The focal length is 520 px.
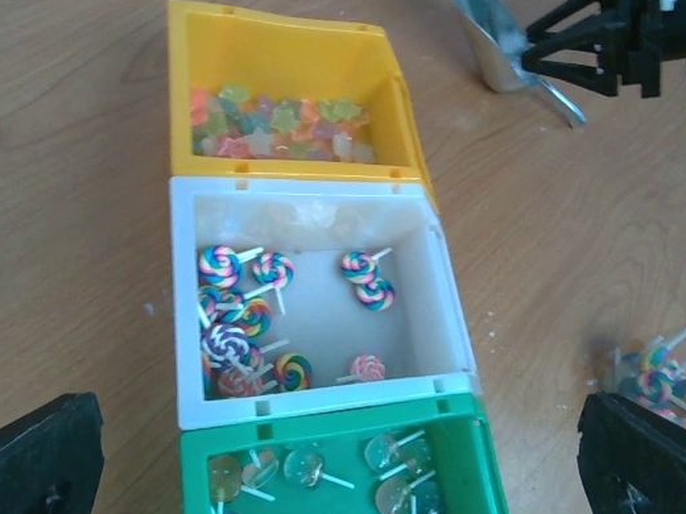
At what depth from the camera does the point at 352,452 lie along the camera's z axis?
30.6cm

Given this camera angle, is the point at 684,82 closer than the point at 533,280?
No

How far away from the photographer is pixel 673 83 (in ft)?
1.928

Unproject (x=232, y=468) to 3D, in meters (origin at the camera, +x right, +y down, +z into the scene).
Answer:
(-0.057, 0.109, 0.266)

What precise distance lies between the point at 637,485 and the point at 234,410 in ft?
0.564

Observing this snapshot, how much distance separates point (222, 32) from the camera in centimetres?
31.4

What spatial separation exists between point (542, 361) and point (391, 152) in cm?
19.0

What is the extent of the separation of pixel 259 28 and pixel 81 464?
0.290m

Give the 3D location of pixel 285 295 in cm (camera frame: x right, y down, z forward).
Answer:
(-3.7, 2.5, 32.9)

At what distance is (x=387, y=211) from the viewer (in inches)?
12.16

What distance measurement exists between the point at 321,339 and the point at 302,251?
60 mm

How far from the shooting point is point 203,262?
0.303 metres

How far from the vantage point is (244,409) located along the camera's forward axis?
8.77 inches

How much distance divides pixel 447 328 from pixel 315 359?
0.270ft

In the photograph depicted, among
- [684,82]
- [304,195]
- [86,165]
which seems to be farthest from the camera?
[684,82]

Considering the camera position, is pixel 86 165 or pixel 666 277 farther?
pixel 666 277

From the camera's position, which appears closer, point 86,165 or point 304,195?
point 304,195

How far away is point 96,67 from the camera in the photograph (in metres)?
0.349

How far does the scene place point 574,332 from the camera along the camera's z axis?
402 mm

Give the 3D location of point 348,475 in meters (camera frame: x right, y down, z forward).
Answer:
(0.003, 0.126, 0.300)

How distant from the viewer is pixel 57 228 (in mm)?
301

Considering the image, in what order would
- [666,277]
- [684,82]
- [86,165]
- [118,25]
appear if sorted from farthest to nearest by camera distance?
1. [684,82]
2. [666,277]
3. [118,25]
4. [86,165]

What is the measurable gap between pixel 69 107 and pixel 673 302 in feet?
1.651
